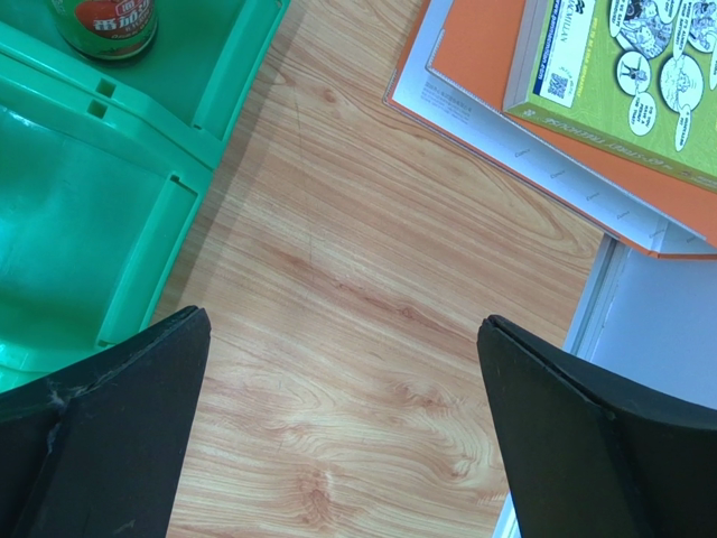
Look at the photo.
**Question:** What is the distance between the camera and the spot at pixel (22,110)? (Unit: inches) Digits only.
**Answer:** 9.3

**Question:** Who's closer to the camera, the spot at pixel (250,126) or the spot at pixel (39,472)?
**Answer:** spot at pixel (39,472)

**Question:** In this picture, how far from the camera is the spot at pixel (94,269)? (Unit: inches) Digits only.
**Answer:** 10.9

**Question:** What's the camera depth reading for the spot at pixel (651,84)? (Unit: inches) Digits only.
**Answer:** 12.0

**Question:** Which has more distance from the camera: the spot at pixel (199,161) or the spot at pixel (309,35)?
**Answer:** spot at pixel (309,35)

